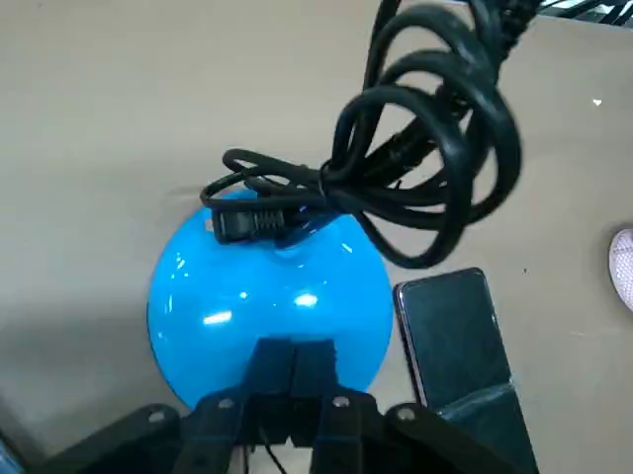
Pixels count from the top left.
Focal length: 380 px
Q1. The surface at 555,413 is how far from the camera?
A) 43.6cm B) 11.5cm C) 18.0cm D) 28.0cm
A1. D) 28.0cm

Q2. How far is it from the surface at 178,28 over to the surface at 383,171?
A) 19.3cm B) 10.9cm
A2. A) 19.3cm

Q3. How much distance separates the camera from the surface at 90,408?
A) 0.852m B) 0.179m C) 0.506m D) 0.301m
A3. B) 0.179m

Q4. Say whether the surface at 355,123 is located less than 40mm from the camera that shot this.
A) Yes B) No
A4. B) No

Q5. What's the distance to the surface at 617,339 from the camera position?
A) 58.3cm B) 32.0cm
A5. B) 32.0cm

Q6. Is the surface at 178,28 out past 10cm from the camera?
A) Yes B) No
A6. A) Yes

